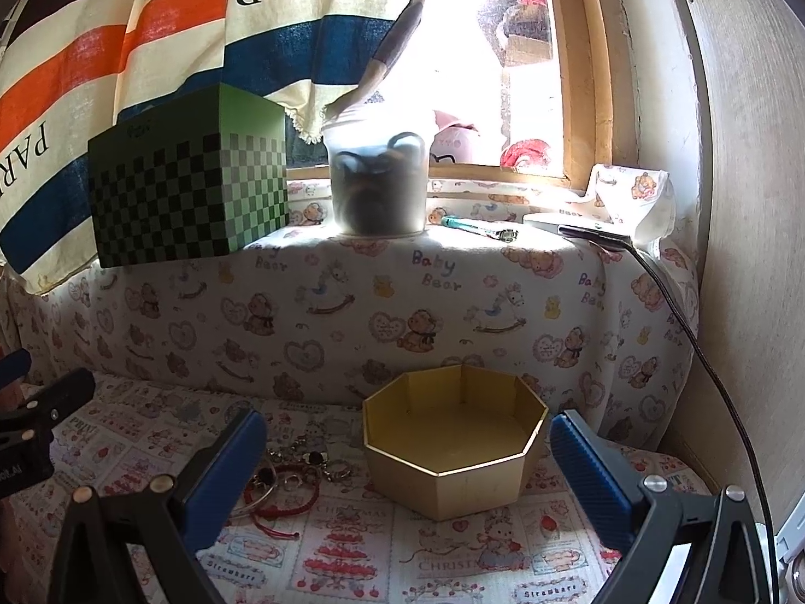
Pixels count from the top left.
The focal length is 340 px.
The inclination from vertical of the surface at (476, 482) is 5 deg.
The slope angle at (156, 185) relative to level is 86 deg.
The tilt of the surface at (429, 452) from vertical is 85 deg.
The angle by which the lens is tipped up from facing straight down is 71 deg.
